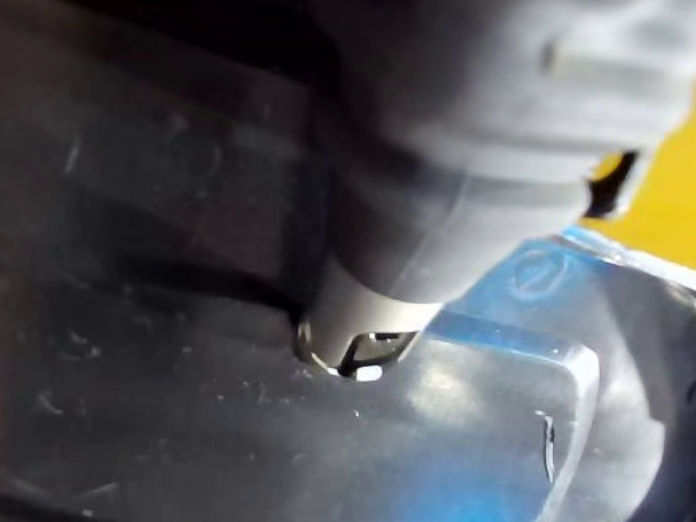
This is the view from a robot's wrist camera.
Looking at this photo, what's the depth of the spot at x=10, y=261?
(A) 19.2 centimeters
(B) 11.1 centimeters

(B)

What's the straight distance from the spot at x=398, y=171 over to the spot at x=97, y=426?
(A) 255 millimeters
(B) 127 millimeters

(B)

